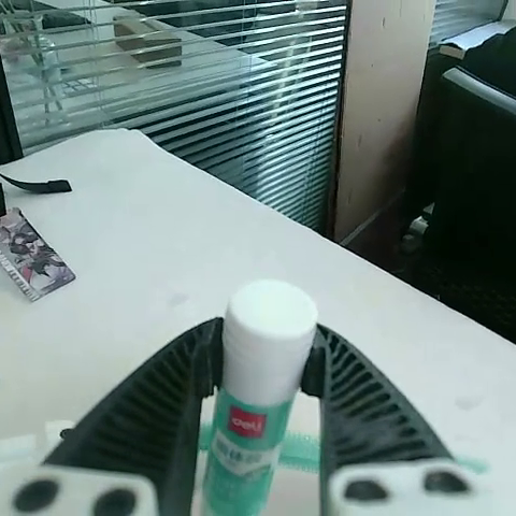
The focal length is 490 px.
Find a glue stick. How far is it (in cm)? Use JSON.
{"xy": [266, 354], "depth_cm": 12.1}
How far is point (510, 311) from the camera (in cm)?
70.2
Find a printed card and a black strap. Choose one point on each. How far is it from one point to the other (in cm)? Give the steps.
Printed card: pixel (20, 252), depth ≈ 42.1 cm
Black strap: pixel (31, 187), depth ≈ 53.7 cm
Gap in the image plane ≈ 8.4 cm
Depth gap = 53.7 − 42.1 = 11.6 cm
Straight-line distance = √(gap in the image plane² + depth gap²) = √(8.4² + 11.6²) = 14.3 cm
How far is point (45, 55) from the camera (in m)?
0.60
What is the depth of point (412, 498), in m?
0.07
